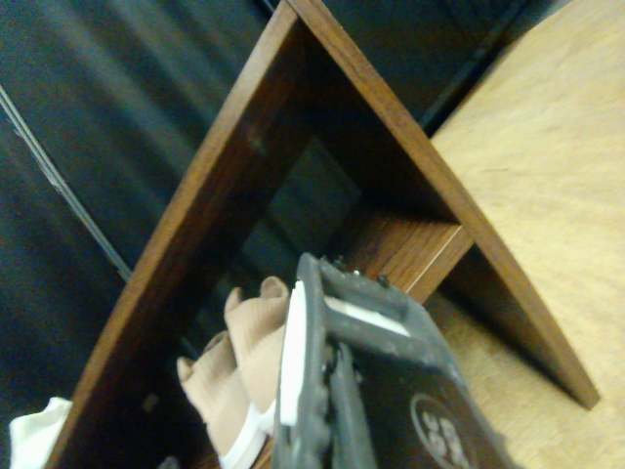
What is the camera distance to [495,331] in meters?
0.244
